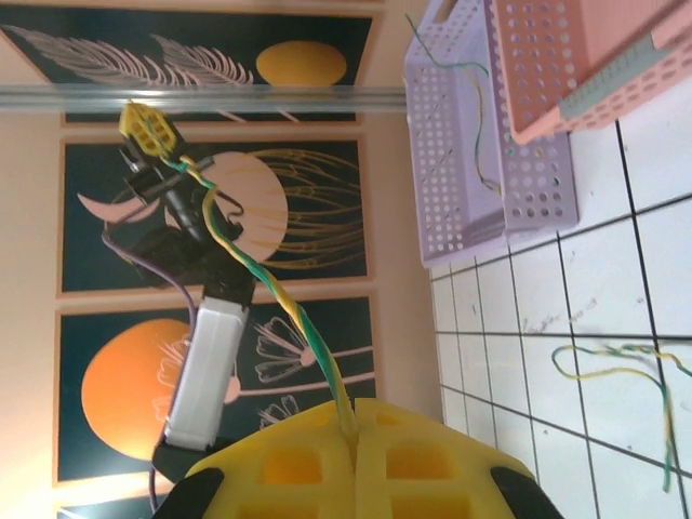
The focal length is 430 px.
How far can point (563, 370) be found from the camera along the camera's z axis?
0.45 meters

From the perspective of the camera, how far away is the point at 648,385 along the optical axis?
13.56 inches

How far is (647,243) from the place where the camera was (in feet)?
1.11

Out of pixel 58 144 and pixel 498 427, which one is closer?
pixel 498 427

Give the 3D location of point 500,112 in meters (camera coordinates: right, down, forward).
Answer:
(0.145, -0.142, 0.399)

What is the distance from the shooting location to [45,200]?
2.771ft

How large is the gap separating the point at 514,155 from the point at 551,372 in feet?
0.80

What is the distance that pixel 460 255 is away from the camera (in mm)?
524

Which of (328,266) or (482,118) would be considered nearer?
(482,118)

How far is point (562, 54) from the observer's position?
383 mm

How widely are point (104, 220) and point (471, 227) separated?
712mm

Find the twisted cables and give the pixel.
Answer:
(297, 318)

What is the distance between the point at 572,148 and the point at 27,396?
967 millimetres

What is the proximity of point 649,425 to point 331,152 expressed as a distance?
0.76m

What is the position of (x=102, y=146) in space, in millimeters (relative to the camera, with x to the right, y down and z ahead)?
(-503, -243, 875)

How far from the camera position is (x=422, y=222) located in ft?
2.10

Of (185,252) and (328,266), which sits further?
(328,266)

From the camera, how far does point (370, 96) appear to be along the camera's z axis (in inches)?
37.38
